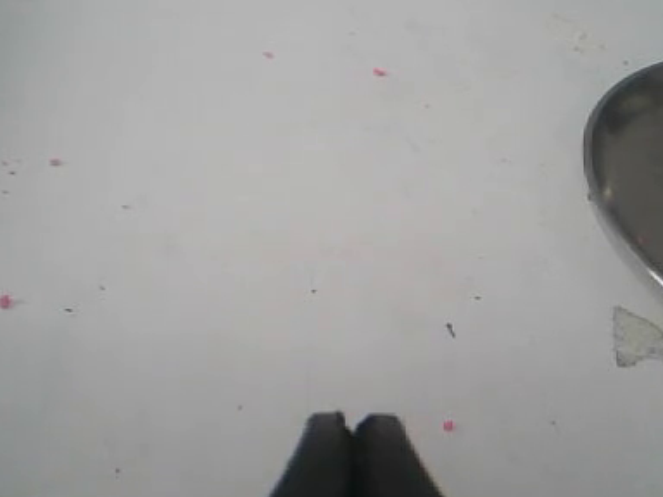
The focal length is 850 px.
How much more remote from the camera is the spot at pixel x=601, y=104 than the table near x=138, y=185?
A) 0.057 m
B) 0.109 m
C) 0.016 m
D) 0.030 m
A
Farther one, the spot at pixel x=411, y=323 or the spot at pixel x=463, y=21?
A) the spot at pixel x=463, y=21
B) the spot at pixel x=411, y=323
A
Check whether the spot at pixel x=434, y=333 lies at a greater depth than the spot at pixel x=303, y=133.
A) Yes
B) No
B
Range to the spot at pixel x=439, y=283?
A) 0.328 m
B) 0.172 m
A
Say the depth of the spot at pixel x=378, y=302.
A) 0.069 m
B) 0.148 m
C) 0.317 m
C
